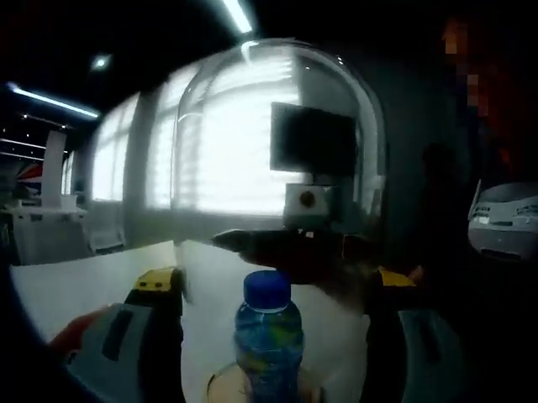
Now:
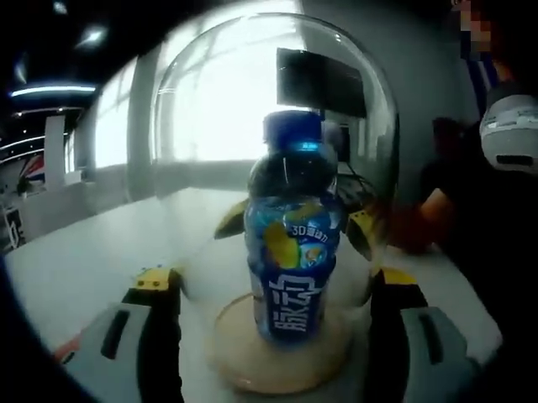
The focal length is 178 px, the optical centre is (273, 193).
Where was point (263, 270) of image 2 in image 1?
[248, 368]
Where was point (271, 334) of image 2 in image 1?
[256, 395]
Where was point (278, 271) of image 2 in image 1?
[258, 370]
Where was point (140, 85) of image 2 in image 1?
[141, 121]
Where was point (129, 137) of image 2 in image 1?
[126, 173]
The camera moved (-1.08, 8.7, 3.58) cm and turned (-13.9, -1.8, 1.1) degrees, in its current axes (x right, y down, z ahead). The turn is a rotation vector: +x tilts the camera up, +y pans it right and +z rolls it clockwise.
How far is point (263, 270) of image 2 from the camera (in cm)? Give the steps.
In image 1: (248, 368)
Lens distortion: too large to triangulate
Estimated depth ≈ 10.7 cm
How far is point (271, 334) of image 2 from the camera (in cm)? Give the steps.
In image 1: (256, 395)
Lens distortion: too large to triangulate
Estimated depth ≈ 12.4 cm
